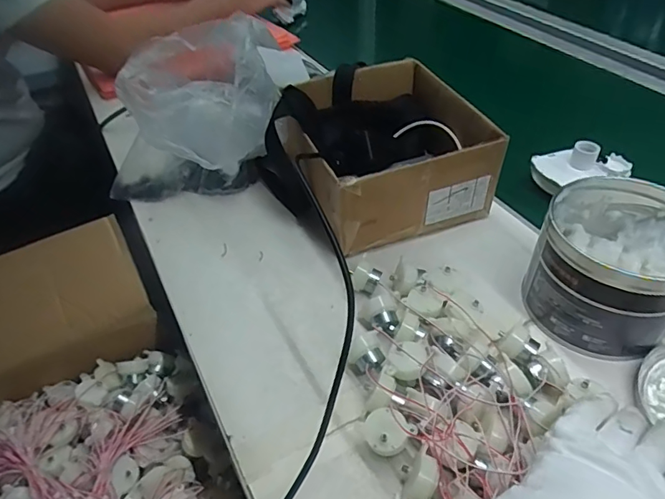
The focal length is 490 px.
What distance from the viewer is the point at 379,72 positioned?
0.60 metres

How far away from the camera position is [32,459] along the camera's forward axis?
46.1cm

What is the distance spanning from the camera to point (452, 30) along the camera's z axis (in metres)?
1.66

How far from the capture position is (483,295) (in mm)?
477

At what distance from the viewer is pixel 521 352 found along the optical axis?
1.338 ft

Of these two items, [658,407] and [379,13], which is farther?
[379,13]

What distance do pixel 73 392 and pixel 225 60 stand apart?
421 mm

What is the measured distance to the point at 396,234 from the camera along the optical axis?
1.724 feet

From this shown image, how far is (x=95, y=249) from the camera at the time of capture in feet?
2.03

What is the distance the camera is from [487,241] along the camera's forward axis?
52.7cm

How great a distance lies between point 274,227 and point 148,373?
214mm

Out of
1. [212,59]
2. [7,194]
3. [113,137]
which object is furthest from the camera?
[7,194]

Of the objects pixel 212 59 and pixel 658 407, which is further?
pixel 212 59

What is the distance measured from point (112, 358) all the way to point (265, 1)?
0.74 metres

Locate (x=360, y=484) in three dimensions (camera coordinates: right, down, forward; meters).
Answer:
(0.020, 0.171, 0.357)

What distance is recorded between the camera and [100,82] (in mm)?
893

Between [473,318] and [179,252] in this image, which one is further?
[179,252]

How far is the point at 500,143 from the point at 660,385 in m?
0.26

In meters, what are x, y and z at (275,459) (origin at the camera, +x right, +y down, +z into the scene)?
(-0.043, 0.158, 0.368)

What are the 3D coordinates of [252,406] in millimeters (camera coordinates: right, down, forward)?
(-65, 128, 400)

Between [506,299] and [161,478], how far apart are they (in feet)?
1.20

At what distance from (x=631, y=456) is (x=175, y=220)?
49.4 cm

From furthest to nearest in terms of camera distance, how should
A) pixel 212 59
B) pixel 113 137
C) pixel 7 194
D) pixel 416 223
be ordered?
pixel 7 194 > pixel 113 137 > pixel 212 59 > pixel 416 223
